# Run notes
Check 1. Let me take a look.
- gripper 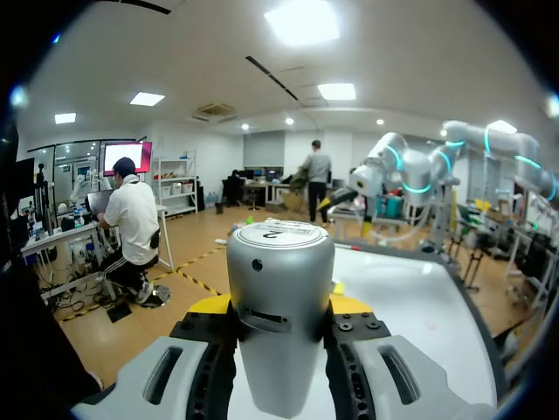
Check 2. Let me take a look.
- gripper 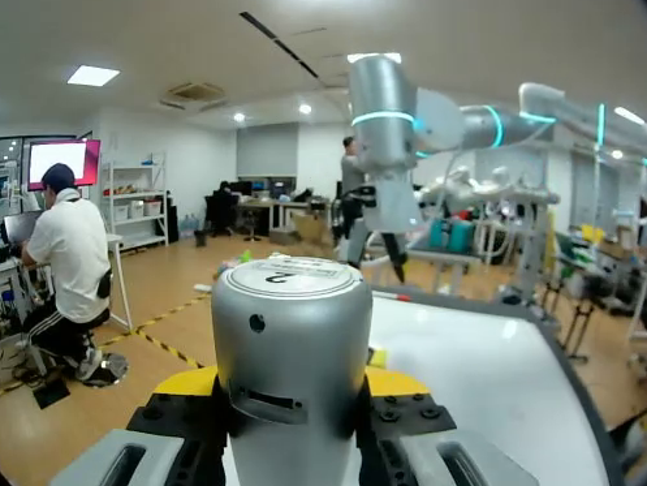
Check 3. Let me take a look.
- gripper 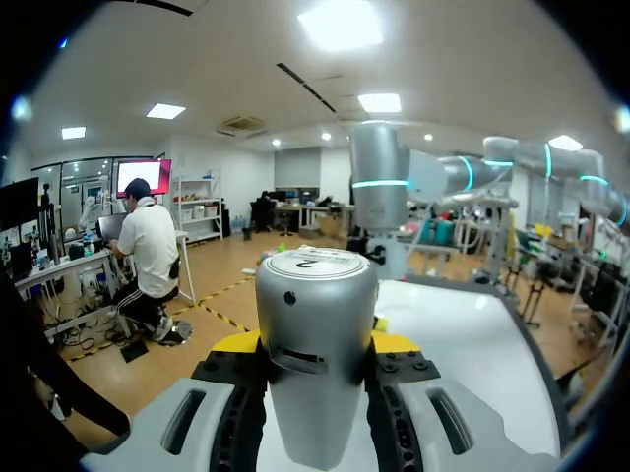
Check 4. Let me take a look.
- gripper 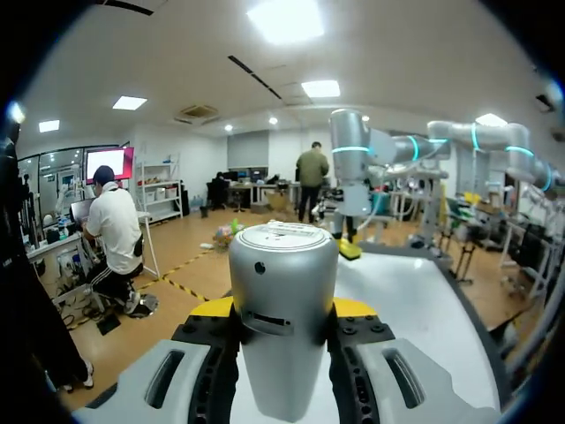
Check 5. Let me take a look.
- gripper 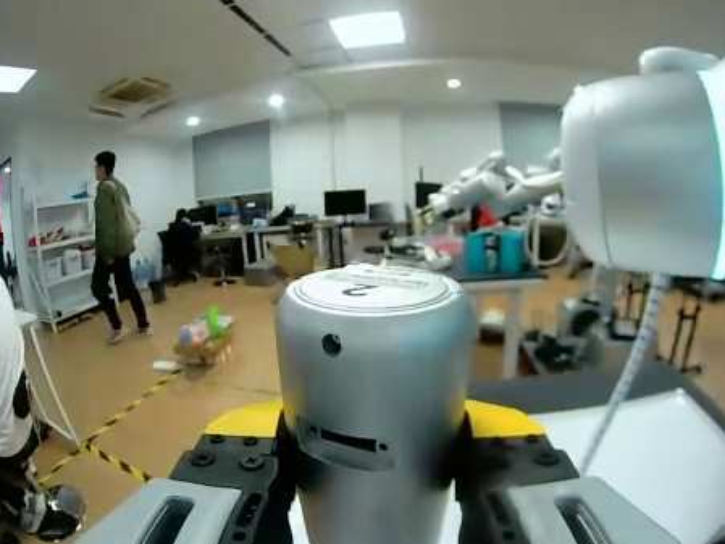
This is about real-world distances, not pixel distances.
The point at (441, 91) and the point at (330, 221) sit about 2.4 m from each other.
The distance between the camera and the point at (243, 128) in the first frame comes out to 5.1 m.
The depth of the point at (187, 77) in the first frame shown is 2.0 m.
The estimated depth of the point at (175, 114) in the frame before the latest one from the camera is 3.2 m.
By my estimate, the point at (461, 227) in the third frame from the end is 4.1 m from the camera.
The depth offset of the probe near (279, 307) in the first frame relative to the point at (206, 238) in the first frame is -2.8 m.
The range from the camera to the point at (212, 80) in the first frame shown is 2.2 m.
